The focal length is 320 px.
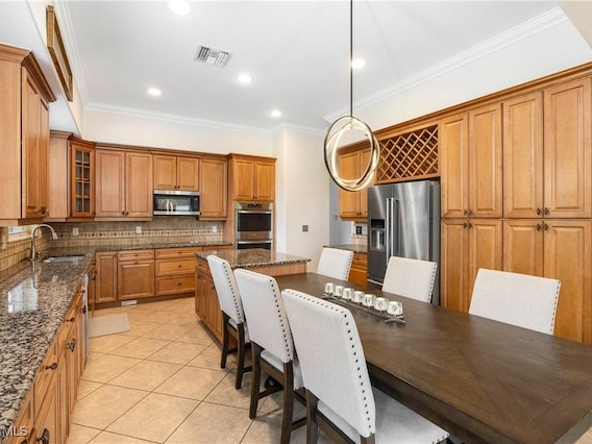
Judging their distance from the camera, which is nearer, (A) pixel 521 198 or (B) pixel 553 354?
(B) pixel 553 354

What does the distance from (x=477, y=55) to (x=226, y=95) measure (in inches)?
109

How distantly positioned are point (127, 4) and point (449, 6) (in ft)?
7.77

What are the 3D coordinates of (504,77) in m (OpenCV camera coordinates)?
(1.80, -1.24, 2.81)

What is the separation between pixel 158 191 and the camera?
15.5 ft

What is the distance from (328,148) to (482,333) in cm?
160

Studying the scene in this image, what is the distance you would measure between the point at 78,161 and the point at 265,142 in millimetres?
2824

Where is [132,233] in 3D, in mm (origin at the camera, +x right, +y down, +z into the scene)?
(-2492, 183, 4865)

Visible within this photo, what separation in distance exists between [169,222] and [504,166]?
451 centimetres

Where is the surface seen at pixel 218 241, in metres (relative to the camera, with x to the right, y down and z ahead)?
(-1.33, 0.33, 5.47)

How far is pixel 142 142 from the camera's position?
4.69 metres

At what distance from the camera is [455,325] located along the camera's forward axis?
1624 mm

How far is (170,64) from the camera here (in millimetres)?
3241

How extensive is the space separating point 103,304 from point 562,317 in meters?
4.96

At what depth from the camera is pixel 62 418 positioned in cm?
153

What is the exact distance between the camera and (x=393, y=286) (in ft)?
8.18

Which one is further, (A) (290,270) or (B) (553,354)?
(A) (290,270)

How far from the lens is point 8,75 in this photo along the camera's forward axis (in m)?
1.80

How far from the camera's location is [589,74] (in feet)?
7.30

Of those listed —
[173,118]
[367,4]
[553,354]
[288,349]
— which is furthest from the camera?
[173,118]

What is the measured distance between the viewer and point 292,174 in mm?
5336

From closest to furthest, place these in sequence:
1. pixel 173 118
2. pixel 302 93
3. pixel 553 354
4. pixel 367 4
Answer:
pixel 553 354 < pixel 367 4 < pixel 302 93 < pixel 173 118

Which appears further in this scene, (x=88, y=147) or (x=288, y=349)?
(x=88, y=147)
